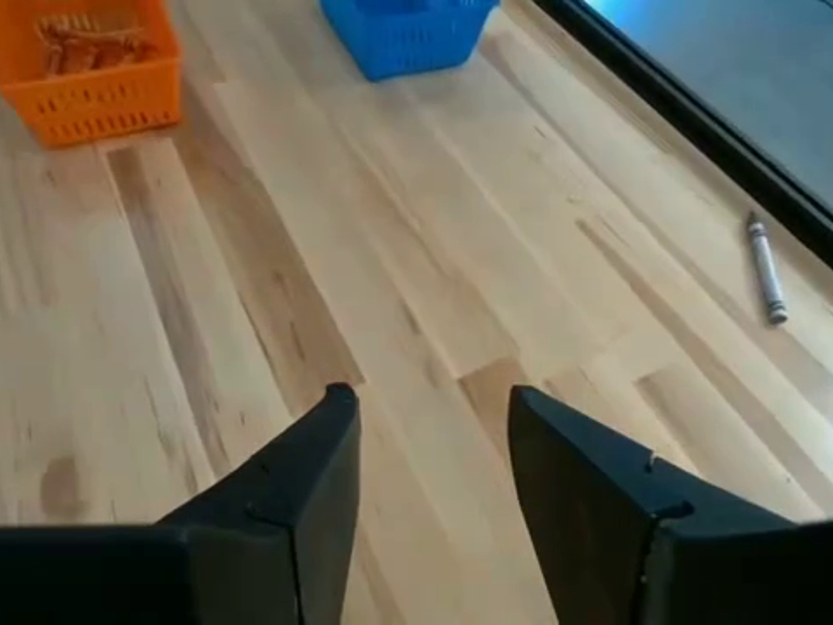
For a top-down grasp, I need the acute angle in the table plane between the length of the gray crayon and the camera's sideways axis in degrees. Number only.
84

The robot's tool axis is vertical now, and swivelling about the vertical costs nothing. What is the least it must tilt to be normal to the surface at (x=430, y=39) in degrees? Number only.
83

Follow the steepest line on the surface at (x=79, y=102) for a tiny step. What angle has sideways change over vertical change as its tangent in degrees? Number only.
7

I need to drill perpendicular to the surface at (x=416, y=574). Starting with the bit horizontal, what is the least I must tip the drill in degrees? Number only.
90

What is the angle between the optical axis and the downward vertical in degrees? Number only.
34

